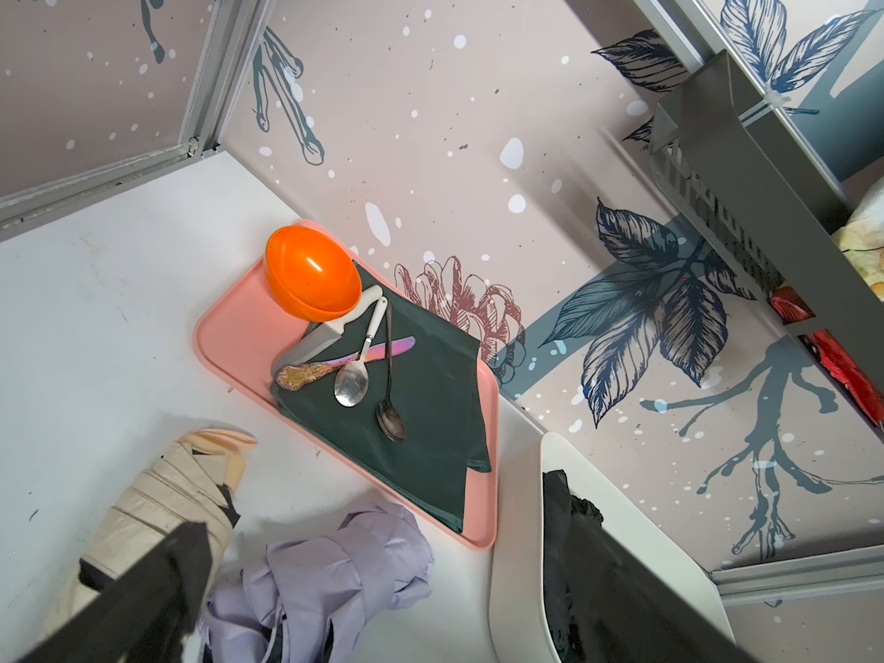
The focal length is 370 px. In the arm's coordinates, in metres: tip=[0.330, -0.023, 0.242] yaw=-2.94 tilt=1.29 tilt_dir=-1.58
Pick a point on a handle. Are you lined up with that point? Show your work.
Handle: pixel (381, 305)
Where the gripper would land if it went straight down: (167, 630)
Gap right in the image ≈ 0.140 m
Gap up in the image ≈ 0.337 m
Image right, in the arm's axes = (cos(yaw), sin(yaw)) = (cos(-2.94), sin(-2.94)) = (-0.980, -0.200)
Image up, in the arm's axes = (-sin(yaw), cos(yaw)) = (0.200, -0.980)
Move = gap right × image right + gap up × image up = 0.140 × (-0.980, -0.200) + 0.337 × (0.200, -0.980) = (-0.070, -0.358) m
New position = tip + move = (0.330, -0.023) + (-0.070, -0.358) = (0.260, -0.381) m
Length of the move = √((-0.070)² + (-0.358)²) = 0.365 m
Lined up (within 0.02 m)? 0.365 ≥ 0.02, so no
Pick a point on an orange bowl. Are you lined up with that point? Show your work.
Orange bowl: pixel (311, 272)
Where the gripper would land if it went straight down: (167, 630)
Gap right in the image ≈ 0.030 m
Gap up in the image ≈ 0.305 m
Image right, in the arm's axes = (cos(yaw), sin(yaw)) = (cos(-2.94), sin(-2.94)) = (-0.980, -0.200)
Image up, in the arm's axes = (-sin(yaw), cos(yaw)) = (0.200, -0.980)
Move = gap right × image right + gap up × image up = 0.030 × (-0.980, -0.200) + 0.305 × (0.200, -0.980) = (0.032, -0.305) m
New position = tip + move = (0.330, -0.023) + (0.032, -0.305) = (0.362, -0.328) m
Length of the move = √(0.032² + (-0.305)²) = 0.307 m
Lined up (within 0.02 m)? 0.307 ≥ 0.02, so no
